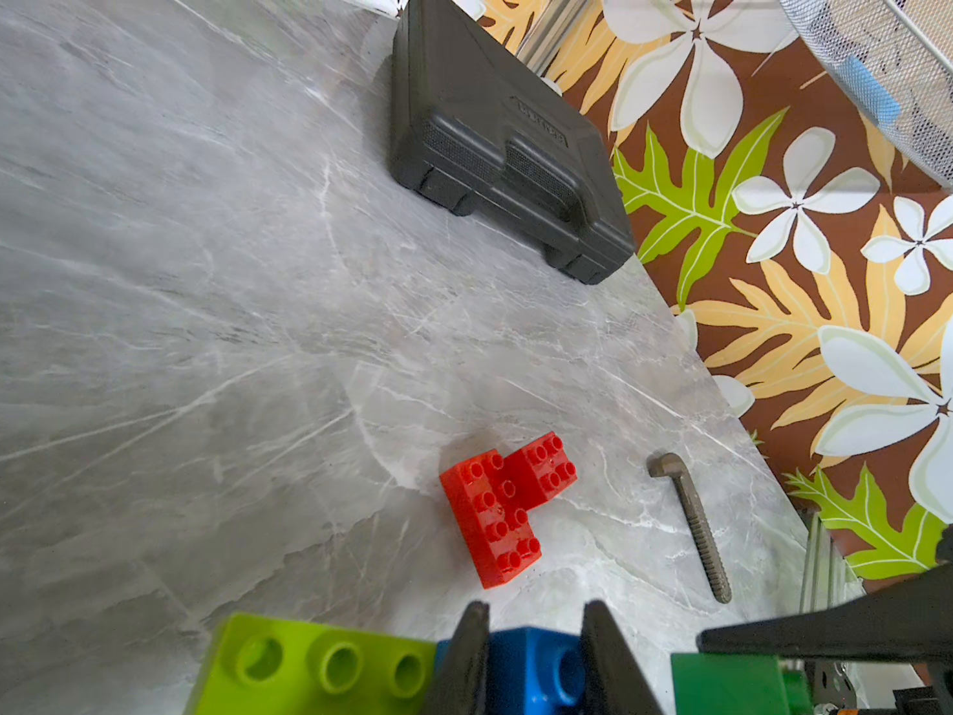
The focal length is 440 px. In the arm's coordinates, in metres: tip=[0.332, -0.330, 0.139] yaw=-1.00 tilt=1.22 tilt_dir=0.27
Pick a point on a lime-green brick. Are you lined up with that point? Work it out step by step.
Lime-green brick: pixel (304, 691)
Where the gripper would land, going straight down: (532, 630)
Gap right in the image ≈ -0.039 m
Gap up in the image ≈ -0.011 m
Image right, in the arm's axes = (cos(yaw), sin(yaw)) = (cos(-1.00), sin(-1.00)) = (0.540, -0.841)
Image up, in the arm's axes = (-sin(yaw), cos(yaw)) = (0.841, 0.540)
Move = gap right × image right + gap up × image up = -0.039 × (0.540, -0.841) + (-0.011) × (0.841, 0.540) = (-0.030, 0.027) m
Goal = tip + move = (0.332, -0.330) + (-0.030, 0.027) = (0.302, -0.303) m
Distance to move = √((-0.030)² + 0.027²) = 0.040 m
Lined up (within 0.02 m)? 0.040 ≥ 0.02, so no
